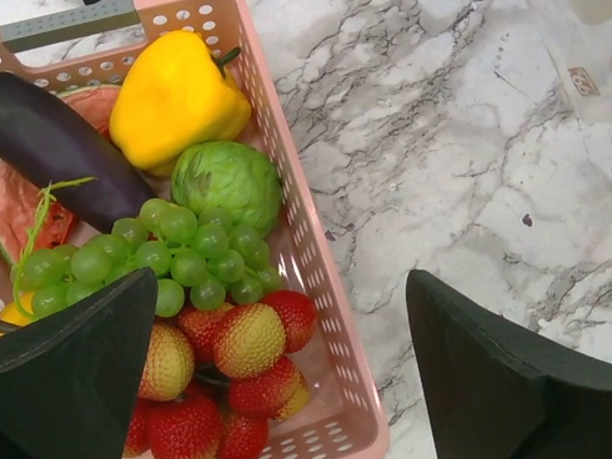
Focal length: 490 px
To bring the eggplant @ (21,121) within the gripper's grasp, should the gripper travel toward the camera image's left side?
Yes
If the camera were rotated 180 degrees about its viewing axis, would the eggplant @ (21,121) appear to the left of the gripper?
No
